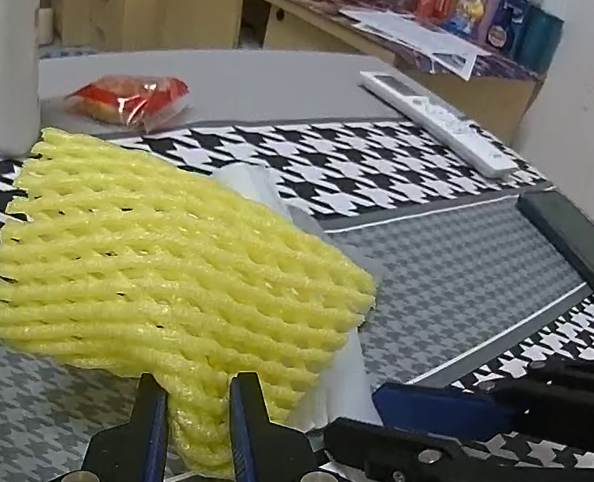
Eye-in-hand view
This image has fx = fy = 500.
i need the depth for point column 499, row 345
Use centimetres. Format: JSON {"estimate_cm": 26.2}
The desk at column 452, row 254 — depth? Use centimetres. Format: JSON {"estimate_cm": 31.8}
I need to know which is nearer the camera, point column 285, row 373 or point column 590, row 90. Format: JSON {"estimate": "point column 285, row 373"}
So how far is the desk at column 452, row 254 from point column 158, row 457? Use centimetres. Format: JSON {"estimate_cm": 26.7}
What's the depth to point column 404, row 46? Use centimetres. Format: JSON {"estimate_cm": 74.4}
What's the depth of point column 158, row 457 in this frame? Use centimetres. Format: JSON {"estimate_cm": 8.7}
